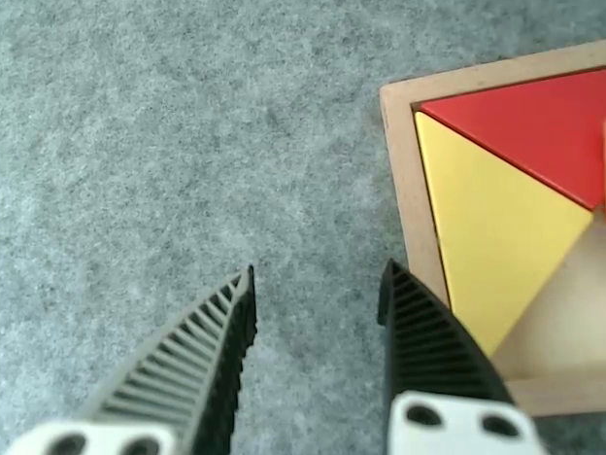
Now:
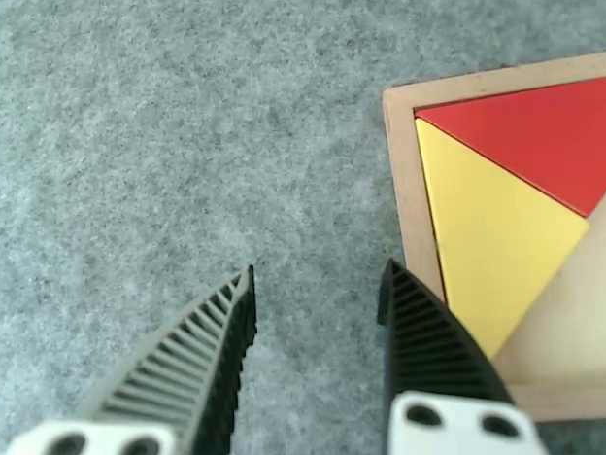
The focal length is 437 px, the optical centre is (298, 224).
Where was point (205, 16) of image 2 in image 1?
[201, 19]
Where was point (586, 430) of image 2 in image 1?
[595, 422]
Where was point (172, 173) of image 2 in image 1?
[172, 177]
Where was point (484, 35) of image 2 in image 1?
[480, 28]
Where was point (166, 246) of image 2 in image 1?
[168, 250]
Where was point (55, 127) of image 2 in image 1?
[56, 136]
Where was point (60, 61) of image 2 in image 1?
[59, 70]
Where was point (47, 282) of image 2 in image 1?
[52, 289]
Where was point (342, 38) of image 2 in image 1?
[337, 36]
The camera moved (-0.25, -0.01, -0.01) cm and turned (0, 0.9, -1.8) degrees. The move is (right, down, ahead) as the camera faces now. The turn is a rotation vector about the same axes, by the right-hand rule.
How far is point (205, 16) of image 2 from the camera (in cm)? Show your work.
Same point in image 1: (201, 19)
Lens distortion: small
Corrected for the turn = (201, 19) rotated by (0, -0.9, 1.8) degrees = (200, 15)
Disparity in x = 200 - 205 = -5 px, too small to triangulate
Estimated depth ~ 20.3 cm
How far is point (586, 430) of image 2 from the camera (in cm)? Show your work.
Same point in image 1: (595, 422)
Lens distortion: small
Corrected for the turn = (595, 422) rotated by (0, -0.9, 1.8) degrees = (579, 429)
Disparity in x = 579 - 586 = -7 px, too small to triangulate
Estimated depth ~ 14.0 cm
